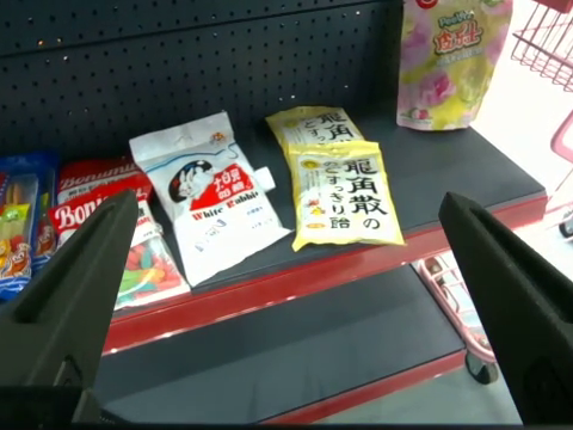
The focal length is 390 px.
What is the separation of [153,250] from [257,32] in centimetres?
34.2

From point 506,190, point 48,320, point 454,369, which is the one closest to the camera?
point 48,320

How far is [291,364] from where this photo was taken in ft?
2.56

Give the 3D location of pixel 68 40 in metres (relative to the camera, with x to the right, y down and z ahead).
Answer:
(-0.273, -0.219, 0.474)

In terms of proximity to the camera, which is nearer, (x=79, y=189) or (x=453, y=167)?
(x=79, y=189)

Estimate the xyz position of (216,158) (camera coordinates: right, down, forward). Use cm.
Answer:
(-9.3, -7.5, 51.7)

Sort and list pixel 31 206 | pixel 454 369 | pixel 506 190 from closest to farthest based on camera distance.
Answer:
pixel 31 206, pixel 506 190, pixel 454 369

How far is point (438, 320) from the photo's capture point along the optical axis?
2.828 ft

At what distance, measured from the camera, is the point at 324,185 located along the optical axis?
52.2cm

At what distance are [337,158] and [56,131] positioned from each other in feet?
1.34

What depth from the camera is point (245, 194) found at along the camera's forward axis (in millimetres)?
489

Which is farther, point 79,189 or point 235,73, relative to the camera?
point 235,73

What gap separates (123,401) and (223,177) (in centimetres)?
51.2

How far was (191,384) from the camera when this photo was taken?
2.441 feet

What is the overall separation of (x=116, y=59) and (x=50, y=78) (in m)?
0.09

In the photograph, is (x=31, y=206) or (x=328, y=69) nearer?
(x=31, y=206)

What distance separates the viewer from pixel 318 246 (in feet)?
1.57

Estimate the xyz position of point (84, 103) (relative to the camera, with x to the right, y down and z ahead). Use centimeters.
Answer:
(-28.4, -15.7, 53.2)

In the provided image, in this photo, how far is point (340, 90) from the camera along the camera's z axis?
68.1 cm

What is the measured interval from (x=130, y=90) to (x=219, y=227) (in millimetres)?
252

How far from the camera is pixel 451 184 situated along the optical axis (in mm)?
575

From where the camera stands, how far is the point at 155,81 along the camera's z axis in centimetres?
55.0

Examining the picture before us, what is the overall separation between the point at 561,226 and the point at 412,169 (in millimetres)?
859
